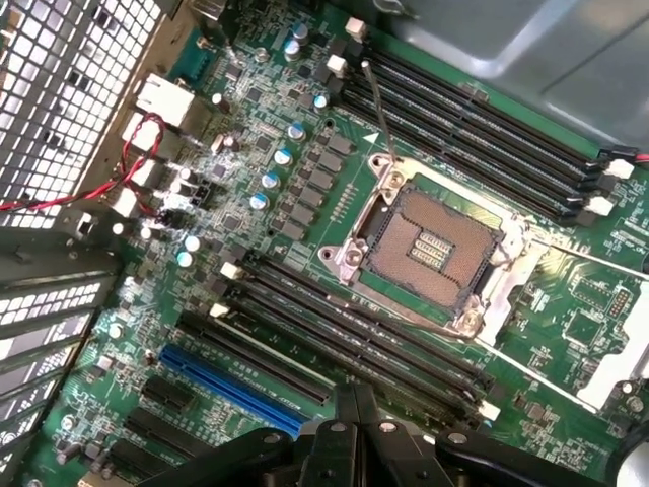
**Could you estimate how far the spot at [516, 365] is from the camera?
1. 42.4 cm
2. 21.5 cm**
2.

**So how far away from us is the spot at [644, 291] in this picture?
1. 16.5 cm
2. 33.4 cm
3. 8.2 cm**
1.

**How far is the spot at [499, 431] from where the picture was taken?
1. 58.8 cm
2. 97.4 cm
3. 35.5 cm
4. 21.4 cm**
4.

